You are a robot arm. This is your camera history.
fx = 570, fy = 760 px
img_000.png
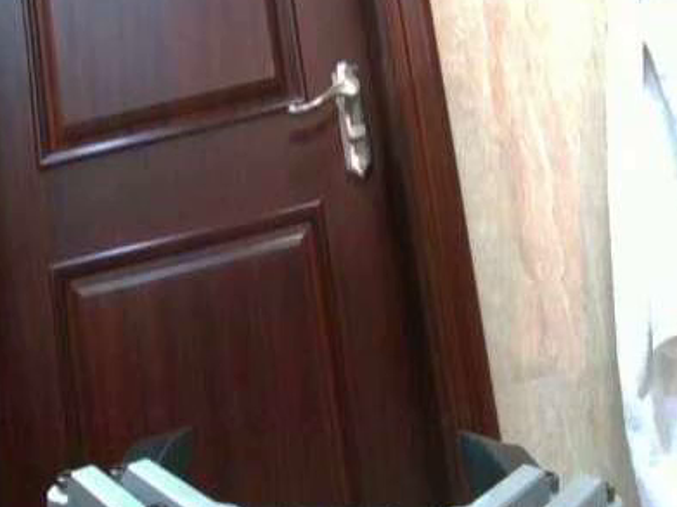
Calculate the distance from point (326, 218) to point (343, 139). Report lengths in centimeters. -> 10.2 centimetres
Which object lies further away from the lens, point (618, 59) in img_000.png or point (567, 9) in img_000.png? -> point (567, 9) in img_000.png
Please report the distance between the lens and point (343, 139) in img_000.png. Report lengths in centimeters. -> 92.1 centimetres
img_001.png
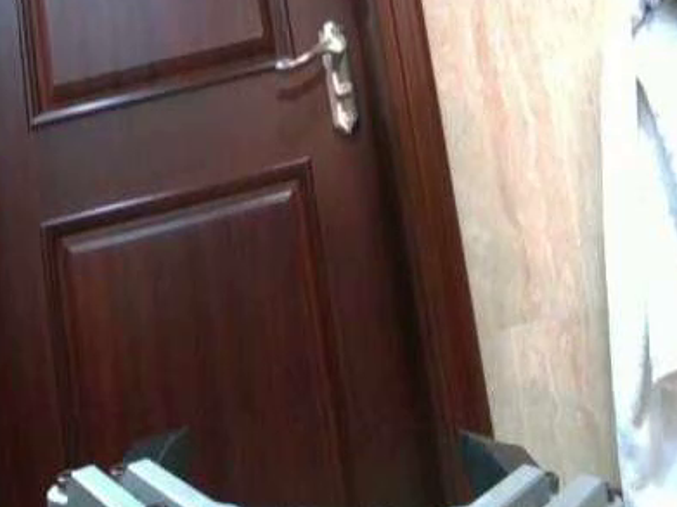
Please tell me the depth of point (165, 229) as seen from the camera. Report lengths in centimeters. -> 89.5 centimetres
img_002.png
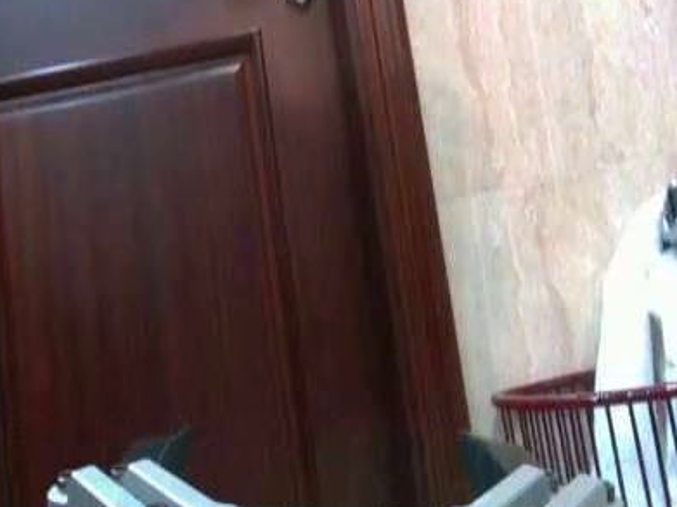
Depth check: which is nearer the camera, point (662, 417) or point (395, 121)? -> point (662, 417)
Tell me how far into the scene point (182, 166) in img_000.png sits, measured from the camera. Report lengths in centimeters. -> 90.1 centimetres
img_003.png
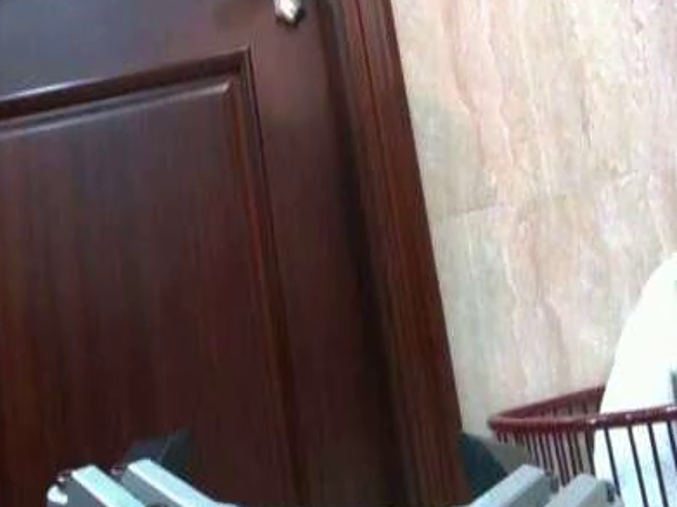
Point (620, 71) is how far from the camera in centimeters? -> 80.7 centimetres
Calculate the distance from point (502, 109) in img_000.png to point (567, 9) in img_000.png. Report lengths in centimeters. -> 15.4 centimetres
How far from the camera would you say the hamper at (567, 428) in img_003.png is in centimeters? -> 57.5 centimetres
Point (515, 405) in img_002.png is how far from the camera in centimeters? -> 65.3 centimetres
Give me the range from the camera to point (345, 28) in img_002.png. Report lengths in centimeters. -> 80.9 centimetres
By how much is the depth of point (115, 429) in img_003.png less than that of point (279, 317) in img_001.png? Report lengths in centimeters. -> 14.7 centimetres
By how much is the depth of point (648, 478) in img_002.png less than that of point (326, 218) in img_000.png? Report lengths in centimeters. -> 35.2 centimetres
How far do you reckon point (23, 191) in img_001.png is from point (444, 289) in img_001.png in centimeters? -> 67.2 centimetres
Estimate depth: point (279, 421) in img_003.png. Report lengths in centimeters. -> 78.6 centimetres
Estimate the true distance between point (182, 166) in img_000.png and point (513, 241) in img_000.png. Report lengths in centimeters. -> 51.7 centimetres
